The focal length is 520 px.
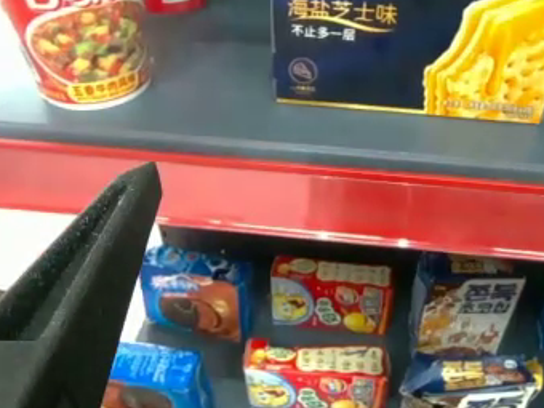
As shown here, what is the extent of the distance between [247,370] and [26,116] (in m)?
0.33

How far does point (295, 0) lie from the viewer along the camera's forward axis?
293 mm

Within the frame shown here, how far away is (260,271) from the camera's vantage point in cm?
66.4

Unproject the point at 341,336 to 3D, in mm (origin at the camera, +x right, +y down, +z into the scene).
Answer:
(89, 167, 644)

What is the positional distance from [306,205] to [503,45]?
5.65 inches

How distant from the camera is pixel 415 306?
586 mm

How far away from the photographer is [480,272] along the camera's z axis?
53.8 centimetres

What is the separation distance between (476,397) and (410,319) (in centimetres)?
17.2

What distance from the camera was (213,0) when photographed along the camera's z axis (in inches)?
18.31

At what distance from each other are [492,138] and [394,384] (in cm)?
38.0

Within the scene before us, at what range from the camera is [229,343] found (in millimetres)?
642

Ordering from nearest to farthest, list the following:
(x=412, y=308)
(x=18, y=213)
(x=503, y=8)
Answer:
(x=503, y=8)
(x=18, y=213)
(x=412, y=308)

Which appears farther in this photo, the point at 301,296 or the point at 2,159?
the point at 301,296

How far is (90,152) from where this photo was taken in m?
0.33

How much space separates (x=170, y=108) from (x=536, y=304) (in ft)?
1.84

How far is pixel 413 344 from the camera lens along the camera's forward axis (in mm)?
605

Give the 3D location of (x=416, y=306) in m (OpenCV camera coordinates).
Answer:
(0.168, 0.119, 0.586)

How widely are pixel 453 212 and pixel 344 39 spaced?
11.9cm

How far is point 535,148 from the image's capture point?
0.964ft

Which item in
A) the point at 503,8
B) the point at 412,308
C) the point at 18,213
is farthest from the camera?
the point at 412,308

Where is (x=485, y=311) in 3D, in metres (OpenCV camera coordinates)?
(0.241, 0.121, 0.563)

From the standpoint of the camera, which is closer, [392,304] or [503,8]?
[503,8]

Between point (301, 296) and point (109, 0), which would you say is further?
point (301, 296)
